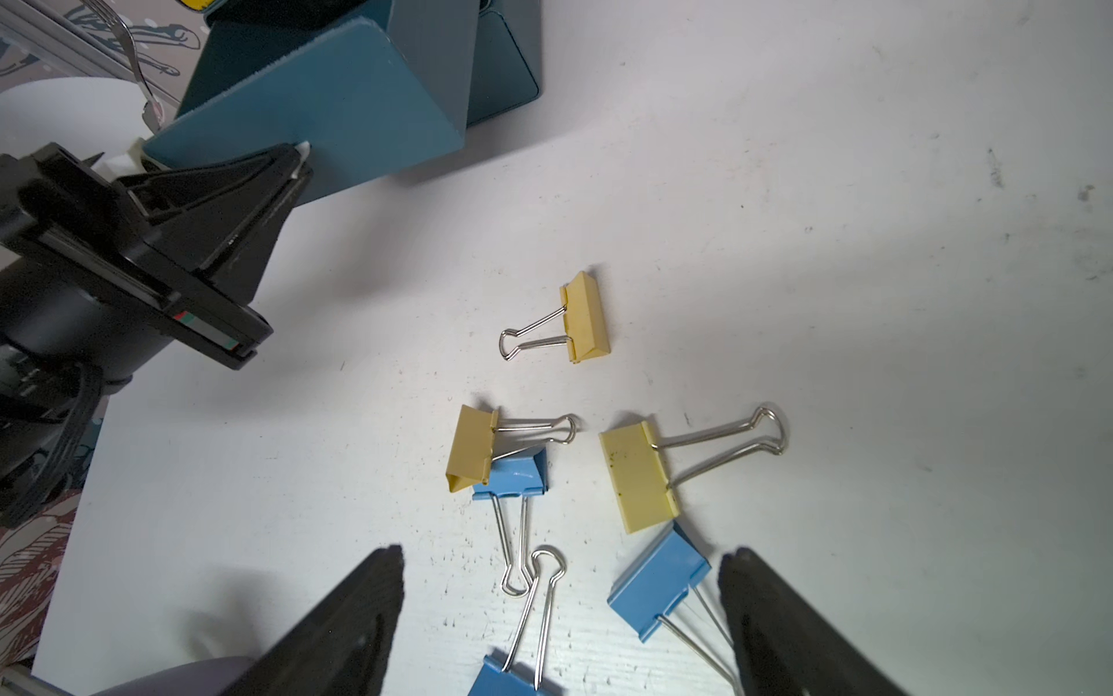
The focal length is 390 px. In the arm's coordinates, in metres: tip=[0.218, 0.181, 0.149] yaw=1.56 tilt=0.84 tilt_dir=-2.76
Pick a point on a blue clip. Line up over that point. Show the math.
Blue clip: at (670, 569)
Where the gripper would land: (654, 517)
Error right in the picture ≈ 0.006 m
Error up in the picture ≈ -0.023 m
Picture right, in the arm's axes = (cos(yaw), sin(yaw)) = (cos(1.56), sin(1.56)) = (0.011, 1.000)
Picture up, in the arm's axes = (-sin(yaw), cos(yaw)) = (-1.000, 0.011)
Move = error right · picture right + error up · picture up = 0.006 · (0.011, 1.000) + (-0.023) · (-1.000, 0.011) = (0.023, 0.006) m
Target = tip + move = (0.218, 0.181) + (0.023, 0.006) = (0.241, 0.187) m
Length of the move = √(0.023² + 0.006²) = 0.024 m
Lined up before moving (within 0.02 m)? 0.024 ≥ 0.02, so no
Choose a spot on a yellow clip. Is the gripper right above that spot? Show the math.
Yellow clip: at (581, 305)
Where the gripper would land: (654, 517)
Error right in the picture ≈ -0.039 m
Error up in the picture ≈ 0.119 m
Picture right, in the arm's axes = (cos(yaw), sin(yaw)) = (cos(1.56), sin(1.56)) = (0.011, 1.000)
Picture up, in the arm's axes = (-sin(yaw), cos(yaw)) = (-1.000, 0.011)
Move = error right · picture right + error up · picture up = -0.039 · (0.011, 1.000) + 0.119 · (-1.000, 0.011) = (-0.119, -0.038) m
Target = tip + move = (0.218, 0.181) + (-0.119, -0.038) = (0.099, 0.143) m
Length of the move = √((-0.119)² + (-0.038)²) = 0.125 m
Lined up (within 0.02 m)? 0.125 ≥ 0.02, so no
